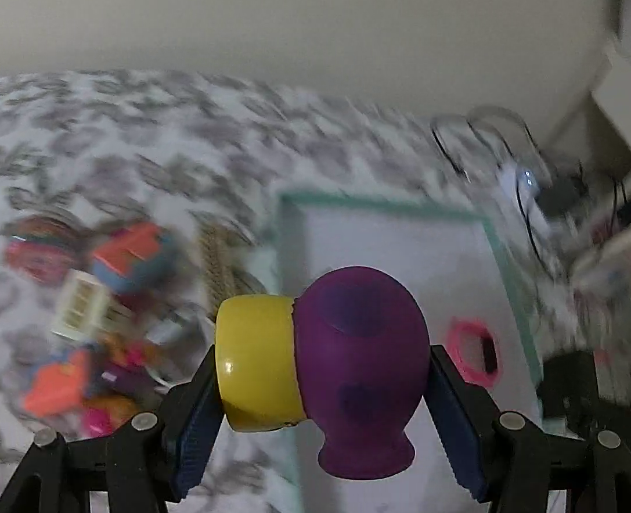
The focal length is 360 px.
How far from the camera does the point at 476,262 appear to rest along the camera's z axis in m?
0.347

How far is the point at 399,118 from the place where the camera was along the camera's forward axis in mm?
447

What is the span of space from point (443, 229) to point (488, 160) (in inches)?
7.03

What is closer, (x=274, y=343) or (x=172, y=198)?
(x=274, y=343)

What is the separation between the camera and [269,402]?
9.4 cm

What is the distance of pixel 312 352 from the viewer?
0.303 ft

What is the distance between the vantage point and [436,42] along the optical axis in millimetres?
420

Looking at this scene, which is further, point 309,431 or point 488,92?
point 488,92

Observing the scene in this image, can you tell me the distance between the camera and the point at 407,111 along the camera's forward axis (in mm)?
460

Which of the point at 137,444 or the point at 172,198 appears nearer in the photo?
the point at 137,444

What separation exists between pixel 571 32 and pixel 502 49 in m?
0.130

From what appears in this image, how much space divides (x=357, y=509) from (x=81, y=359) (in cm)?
22.2

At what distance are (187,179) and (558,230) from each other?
17.79 inches

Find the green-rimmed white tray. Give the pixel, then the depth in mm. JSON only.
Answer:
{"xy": [291, 233], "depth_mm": 317}

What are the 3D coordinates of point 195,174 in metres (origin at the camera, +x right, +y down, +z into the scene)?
(-0.119, -0.081, 0.332)

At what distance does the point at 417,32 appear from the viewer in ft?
1.341

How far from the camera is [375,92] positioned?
476mm

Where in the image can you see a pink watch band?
(474, 352)

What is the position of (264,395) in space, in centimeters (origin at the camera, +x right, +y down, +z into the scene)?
(-1.4, 3.9, 9.4)
